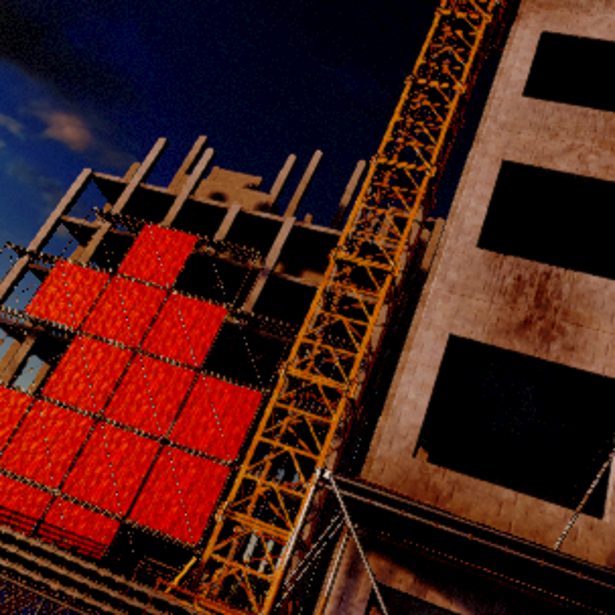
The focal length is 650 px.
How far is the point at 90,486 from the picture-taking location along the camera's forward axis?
34.4 metres

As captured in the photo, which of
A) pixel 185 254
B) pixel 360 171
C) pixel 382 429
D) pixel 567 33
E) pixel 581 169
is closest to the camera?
pixel 382 429

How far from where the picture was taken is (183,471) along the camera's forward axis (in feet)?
111

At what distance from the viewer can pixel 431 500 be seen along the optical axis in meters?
9.88

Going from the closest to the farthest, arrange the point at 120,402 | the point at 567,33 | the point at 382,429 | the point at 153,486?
the point at 382,429 → the point at 567,33 → the point at 153,486 → the point at 120,402

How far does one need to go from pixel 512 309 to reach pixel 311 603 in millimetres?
33168

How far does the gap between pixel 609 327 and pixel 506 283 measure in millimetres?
1860

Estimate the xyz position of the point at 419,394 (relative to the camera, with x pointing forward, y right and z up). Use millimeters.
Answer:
(10646, 1861, -1370)

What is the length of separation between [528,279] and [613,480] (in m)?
3.55

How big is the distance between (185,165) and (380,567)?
150ft

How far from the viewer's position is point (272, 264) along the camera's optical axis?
41.1m

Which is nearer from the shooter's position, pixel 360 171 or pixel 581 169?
pixel 581 169

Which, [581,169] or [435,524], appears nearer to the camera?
[435,524]

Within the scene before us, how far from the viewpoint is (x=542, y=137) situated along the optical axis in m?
12.6

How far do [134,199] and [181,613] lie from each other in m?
34.6

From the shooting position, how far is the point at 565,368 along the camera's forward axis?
1055cm

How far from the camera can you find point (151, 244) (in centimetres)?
4089

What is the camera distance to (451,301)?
11.3 m

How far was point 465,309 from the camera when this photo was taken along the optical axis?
1118 centimetres

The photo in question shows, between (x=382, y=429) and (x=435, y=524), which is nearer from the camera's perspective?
(x=435, y=524)

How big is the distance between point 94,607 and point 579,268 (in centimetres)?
1698

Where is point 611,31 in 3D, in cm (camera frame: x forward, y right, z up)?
(1367, 693, 629)

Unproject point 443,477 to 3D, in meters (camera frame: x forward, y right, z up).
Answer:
(9.99, 2.10, -2.53)
